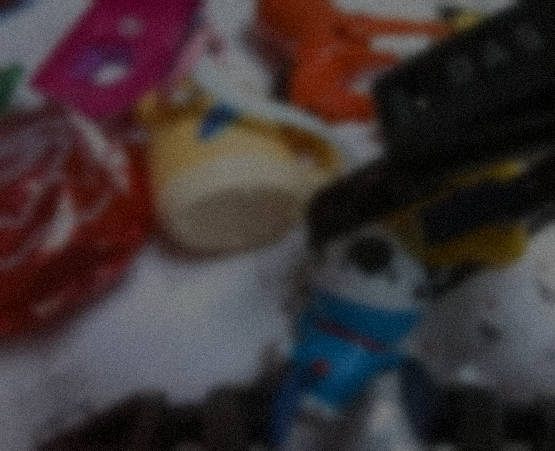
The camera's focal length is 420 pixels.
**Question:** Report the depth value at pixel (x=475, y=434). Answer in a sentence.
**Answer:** The camera sees pixel (x=475, y=434) at a depth of 70 millimetres.

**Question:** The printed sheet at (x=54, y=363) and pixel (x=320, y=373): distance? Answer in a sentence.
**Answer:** Going straight from the printed sheet at (x=54, y=363) to pixel (x=320, y=373) covers 136 millimetres.

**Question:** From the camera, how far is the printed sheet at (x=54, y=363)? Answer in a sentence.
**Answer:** Looking through the camera, the printed sheet at (x=54, y=363) is about 185 millimetres away.

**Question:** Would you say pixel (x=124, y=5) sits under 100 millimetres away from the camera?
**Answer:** Nope

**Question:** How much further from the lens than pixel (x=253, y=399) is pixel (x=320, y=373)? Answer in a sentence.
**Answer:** Pixel (x=320, y=373) is more remote from the camera than pixel (x=253, y=399) by 47 millimetres.

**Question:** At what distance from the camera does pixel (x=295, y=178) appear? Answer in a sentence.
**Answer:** Pixel (x=295, y=178) is at a depth of 186 millimetres.

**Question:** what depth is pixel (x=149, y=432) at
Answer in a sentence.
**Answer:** In camera coordinates, pixel (x=149, y=432) has a depth of 78 millimetres.

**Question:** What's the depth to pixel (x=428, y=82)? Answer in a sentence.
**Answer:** From the viewpoint of this photo, pixel (x=428, y=82) is 79 millimetres away.

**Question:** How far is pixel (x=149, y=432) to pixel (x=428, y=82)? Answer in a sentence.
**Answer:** From pixel (x=149, y=432) to pixel (x=428, y=82) it is 92 millimetres.

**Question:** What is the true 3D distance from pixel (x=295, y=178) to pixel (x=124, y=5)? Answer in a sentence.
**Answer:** The distance of pixel (x=295, y=178) from pixel (x=124, y=5) is about 213 millimetres.

